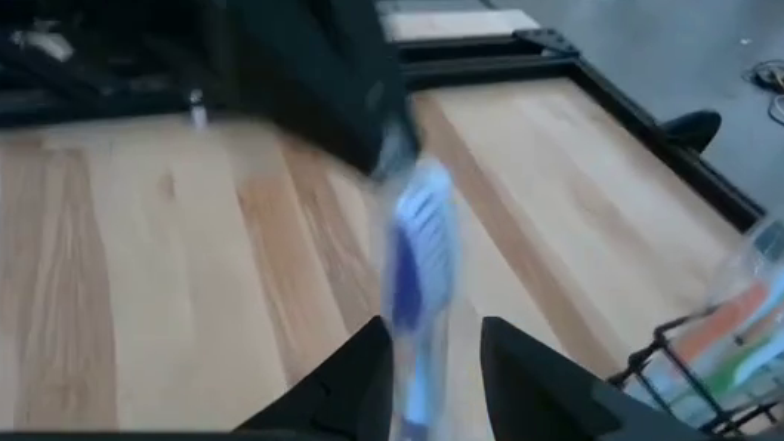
fingertips to the toothbrush at pixel (419, 275) - 0.026 metres.
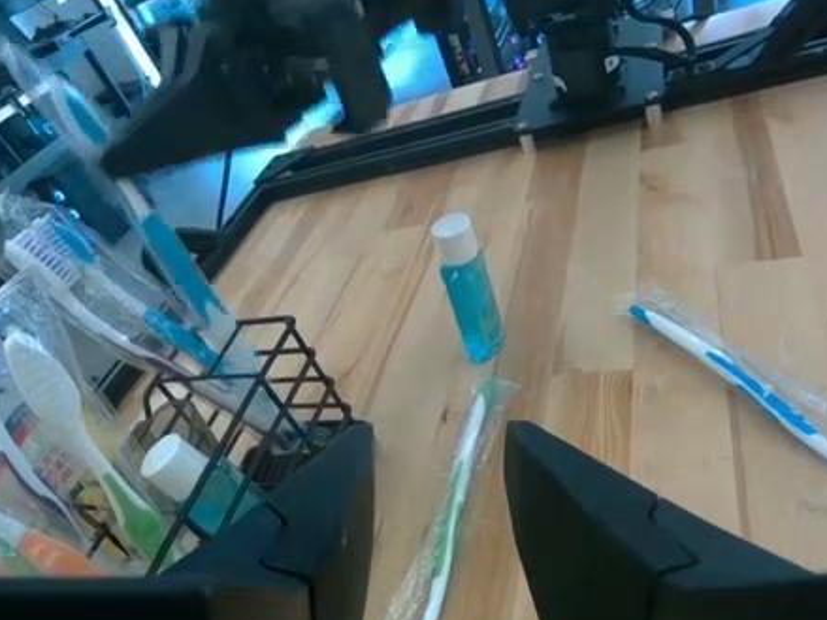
fingertips to the toothbrush at pixel (44, 381) - 0.135 metres.
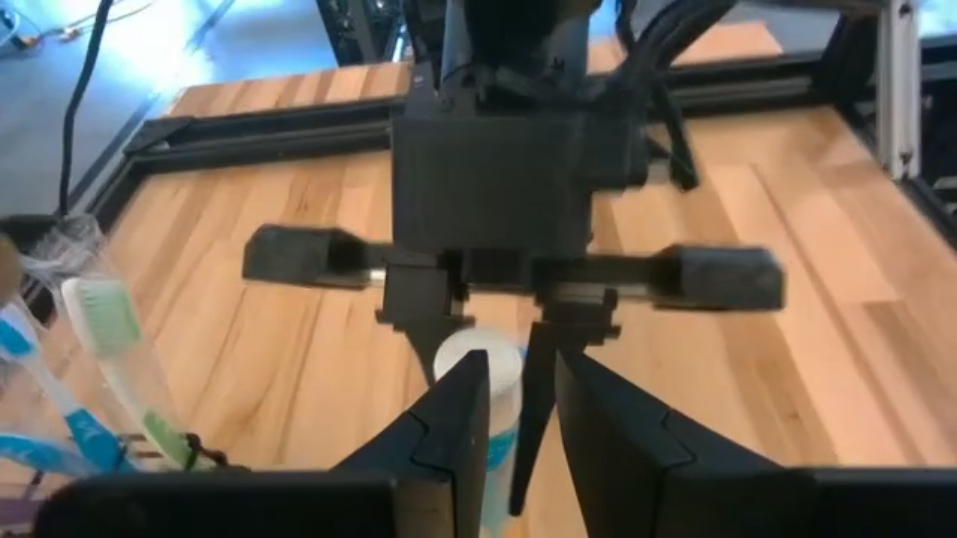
fingertips to the white cap at pixel (503, 389) - 0.016 metres.
